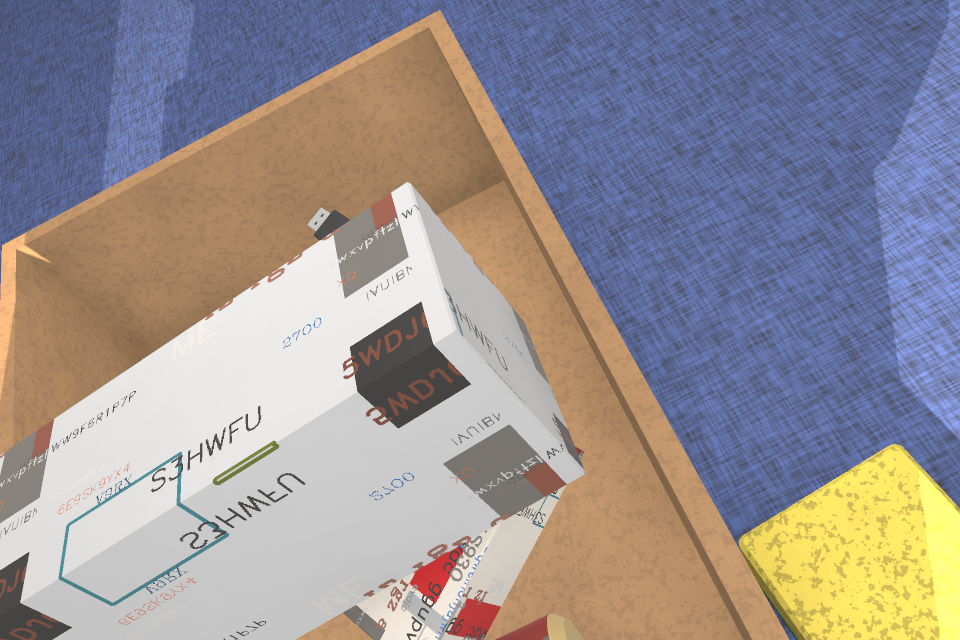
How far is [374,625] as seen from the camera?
0.32m

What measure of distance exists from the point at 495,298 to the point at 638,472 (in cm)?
14.0

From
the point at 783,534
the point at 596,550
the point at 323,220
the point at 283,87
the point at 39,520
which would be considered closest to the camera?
the point at 39,520

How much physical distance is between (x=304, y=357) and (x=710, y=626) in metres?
0.21

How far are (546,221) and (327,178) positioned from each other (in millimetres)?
186

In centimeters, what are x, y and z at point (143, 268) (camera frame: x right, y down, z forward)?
(-18.8, -2.9, 51.1)

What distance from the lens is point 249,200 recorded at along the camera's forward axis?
1.641ft

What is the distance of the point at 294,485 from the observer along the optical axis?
26.5 cm

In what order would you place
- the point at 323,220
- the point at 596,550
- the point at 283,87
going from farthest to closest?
the point at 283,87 > the point at 323,220 > the point at 596,550

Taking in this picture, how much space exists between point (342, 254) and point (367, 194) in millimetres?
236

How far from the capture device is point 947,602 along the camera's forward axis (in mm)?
320

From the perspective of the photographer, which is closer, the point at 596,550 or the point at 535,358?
the point at 535,358

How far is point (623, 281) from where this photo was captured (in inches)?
18.95

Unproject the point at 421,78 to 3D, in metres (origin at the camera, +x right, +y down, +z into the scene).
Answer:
(-0.030, -0.126, 0.478)

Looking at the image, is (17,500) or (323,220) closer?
(17,500)

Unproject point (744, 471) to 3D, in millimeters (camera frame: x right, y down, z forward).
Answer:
(116, 67, 403)

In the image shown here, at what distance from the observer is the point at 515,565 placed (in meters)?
0.32

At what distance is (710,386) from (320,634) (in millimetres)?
216

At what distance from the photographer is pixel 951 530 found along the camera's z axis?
1.089 ft

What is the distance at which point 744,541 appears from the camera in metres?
0.35

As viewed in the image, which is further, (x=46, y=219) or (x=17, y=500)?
(x=46, y=219)

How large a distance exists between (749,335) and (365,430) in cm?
24.4

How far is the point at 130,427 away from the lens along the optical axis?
29.8cm
